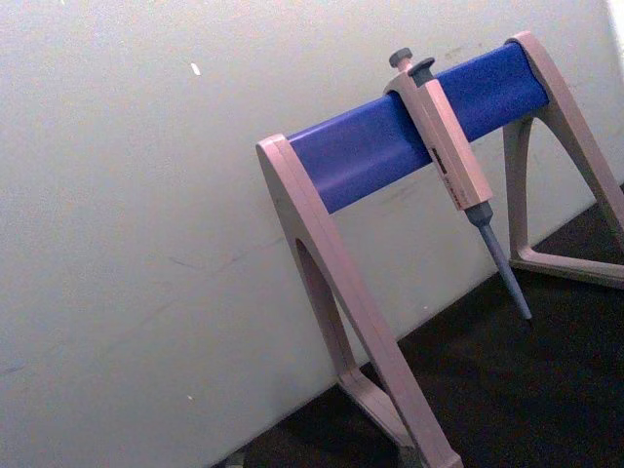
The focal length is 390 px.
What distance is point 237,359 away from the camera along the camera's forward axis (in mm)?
396

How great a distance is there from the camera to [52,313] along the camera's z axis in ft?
1.104

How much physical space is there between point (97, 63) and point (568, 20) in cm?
53.3

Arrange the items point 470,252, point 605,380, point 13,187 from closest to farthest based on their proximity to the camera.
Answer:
point 605,380, point 13,187, point 470,252

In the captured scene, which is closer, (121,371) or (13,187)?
(13,187)

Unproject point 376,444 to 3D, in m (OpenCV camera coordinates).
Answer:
(0.044, 0.151, 0.267)

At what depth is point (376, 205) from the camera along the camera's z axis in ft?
1.373

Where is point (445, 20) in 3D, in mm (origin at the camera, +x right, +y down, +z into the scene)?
(145, -228, 419)

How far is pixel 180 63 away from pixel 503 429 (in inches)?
14.58

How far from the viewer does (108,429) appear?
0.365 m

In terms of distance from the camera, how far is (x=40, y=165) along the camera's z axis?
1.044 feet

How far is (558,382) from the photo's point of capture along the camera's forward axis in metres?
0.241

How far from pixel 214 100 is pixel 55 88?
12.9 centimetres

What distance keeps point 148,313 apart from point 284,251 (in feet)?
0.469

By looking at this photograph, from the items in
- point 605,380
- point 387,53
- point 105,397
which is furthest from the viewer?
point 387,53

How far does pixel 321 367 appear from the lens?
42.6cm

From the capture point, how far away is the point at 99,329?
1.151ft

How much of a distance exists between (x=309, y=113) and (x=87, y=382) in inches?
13.07

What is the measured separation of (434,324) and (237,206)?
224 mm

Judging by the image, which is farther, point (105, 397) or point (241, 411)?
point (241, 411)

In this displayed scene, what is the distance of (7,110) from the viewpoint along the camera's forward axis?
30.6cm

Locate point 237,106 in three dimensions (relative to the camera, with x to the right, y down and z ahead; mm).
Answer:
(-72, -115, 362)

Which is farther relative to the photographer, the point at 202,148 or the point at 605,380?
the point at 202,148
